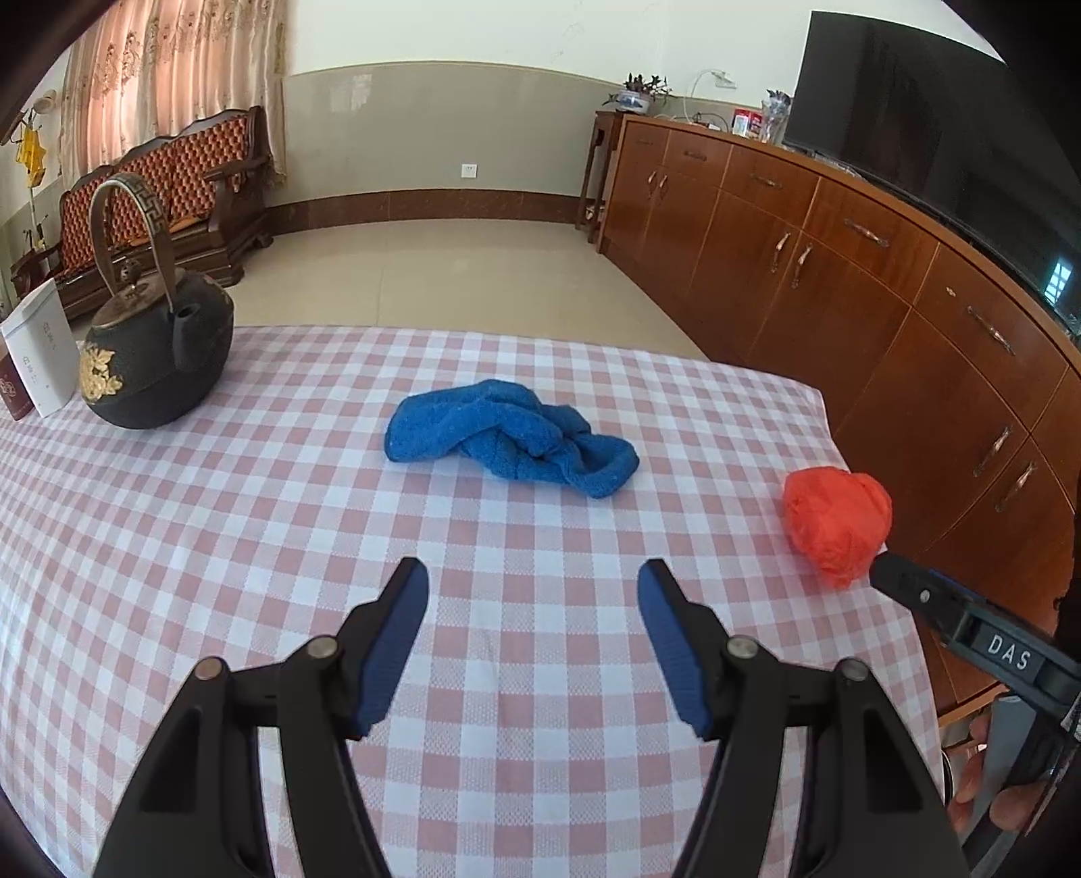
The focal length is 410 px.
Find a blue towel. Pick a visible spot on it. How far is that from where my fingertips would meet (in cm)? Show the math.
Where the fingertips would meet: at (527, 567), depth ≈ 13.1 cm
Blue towel: at (497, 422), depth ≈ 20.0 cm
Forward = object depth - fingertip depth = 20.0 - 13.1 = 6.9 cm
Right of the fingertips ≈ -1.5 cm
Down from the fingertips ≈ -5.3 cm
Distance = √(forward² + right² + down²) = √(6.9² + (-1.5)² + (-5.3)²) = 8.8 cm
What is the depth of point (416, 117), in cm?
155.7
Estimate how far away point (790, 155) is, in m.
0.710
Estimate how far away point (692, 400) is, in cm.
30.3
